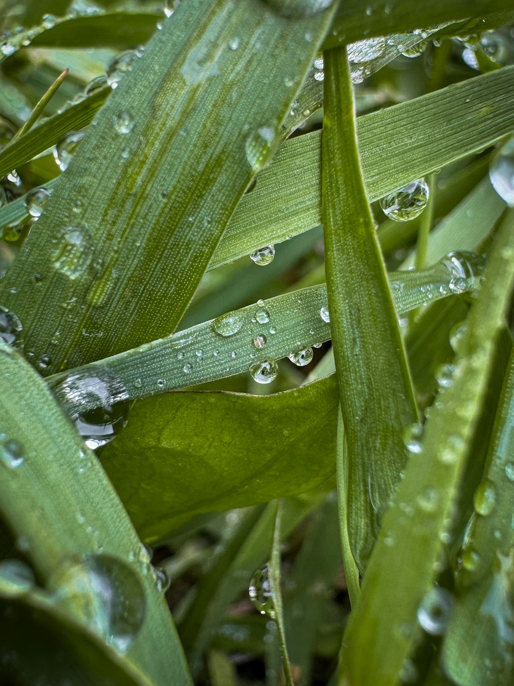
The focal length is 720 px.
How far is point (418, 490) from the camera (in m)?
0.04
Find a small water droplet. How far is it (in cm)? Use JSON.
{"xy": [262, 592], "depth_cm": 4.9}
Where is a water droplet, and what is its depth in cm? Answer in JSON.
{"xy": [103, 596], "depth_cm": 3.6}
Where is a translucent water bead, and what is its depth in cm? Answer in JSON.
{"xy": [94, 404], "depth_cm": 4.4}
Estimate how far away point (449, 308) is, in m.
0.06
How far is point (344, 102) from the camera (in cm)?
4.5
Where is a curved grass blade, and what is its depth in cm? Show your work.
Pixel: (359, 324)
Edge pixels: (334, 53), (363, 567)
Span in the image = sqrt((363 - 334)**2 + (567 - 53)**2) = 515 px
Real span ~ 3.1 cm
Distance from the camera = focal length * real span / span in the image = 720 * 3.1 / 515 = 4.3 cm
